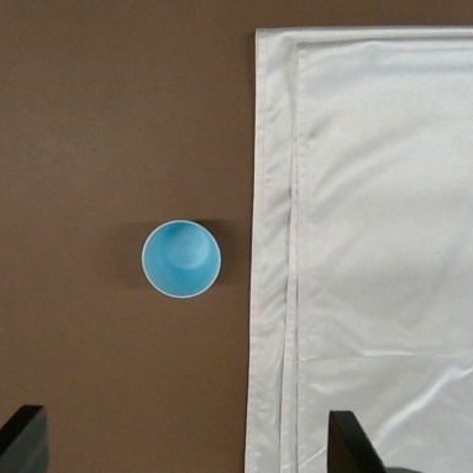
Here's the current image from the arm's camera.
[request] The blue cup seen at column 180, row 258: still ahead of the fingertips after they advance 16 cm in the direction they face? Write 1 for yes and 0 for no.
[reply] 1
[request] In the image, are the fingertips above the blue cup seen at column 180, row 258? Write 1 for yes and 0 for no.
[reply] 0
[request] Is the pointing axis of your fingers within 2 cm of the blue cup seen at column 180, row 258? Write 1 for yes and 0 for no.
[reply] 0
